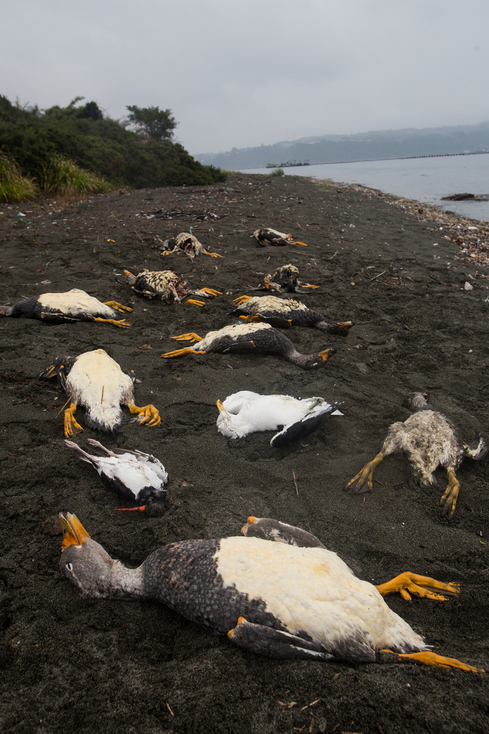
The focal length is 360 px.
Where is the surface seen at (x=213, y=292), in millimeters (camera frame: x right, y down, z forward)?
(-449, -1087, 5268)

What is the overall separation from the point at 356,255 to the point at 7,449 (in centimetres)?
653

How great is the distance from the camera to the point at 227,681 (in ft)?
4.60

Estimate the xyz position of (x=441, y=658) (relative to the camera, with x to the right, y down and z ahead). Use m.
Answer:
(0.79, 1.17, 1.46)

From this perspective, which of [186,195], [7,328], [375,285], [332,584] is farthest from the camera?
[186,195]

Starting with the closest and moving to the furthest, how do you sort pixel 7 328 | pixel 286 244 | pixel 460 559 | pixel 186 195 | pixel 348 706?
1. pixel 348 706
2. pixel 460 559
3. pixel 7 328
4. pixel 286 244
5. pixel 186 195

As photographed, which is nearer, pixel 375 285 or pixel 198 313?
pixel 198 313

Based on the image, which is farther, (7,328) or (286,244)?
(286,244)

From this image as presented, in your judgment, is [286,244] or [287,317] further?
[286,244]

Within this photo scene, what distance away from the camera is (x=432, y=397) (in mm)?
3306

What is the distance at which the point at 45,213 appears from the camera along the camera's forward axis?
910cm

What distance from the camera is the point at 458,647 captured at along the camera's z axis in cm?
156

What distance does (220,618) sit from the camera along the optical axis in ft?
5.06

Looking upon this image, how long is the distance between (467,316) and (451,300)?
23.0 inches

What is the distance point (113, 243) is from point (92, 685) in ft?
22.4

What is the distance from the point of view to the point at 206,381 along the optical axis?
3.41m

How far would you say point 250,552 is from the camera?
1.70 meters

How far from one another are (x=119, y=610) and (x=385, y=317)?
437 centimetres

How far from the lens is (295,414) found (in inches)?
112

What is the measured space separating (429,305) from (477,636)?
442cm

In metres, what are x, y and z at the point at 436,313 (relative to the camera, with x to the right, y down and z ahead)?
(2.59, -0.73, 4.93)

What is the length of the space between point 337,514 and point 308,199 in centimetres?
1231

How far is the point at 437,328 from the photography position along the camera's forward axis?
4.54 metres
